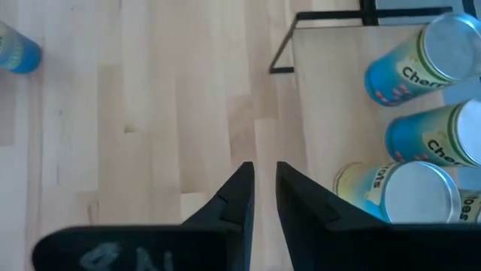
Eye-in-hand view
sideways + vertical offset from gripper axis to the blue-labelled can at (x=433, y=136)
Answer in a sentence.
Go 0.182 m to the right and 0.031 m down.
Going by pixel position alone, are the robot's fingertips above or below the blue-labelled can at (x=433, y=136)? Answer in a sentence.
In the 2D image, the robot's fingertips are below the blue-labelled can at (x=433, y=136).
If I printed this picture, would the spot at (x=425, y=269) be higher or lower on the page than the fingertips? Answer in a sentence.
The spot at (x=425, y=269) is lower in the picture.
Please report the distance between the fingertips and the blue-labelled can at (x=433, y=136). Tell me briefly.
0.226 m, roughly.
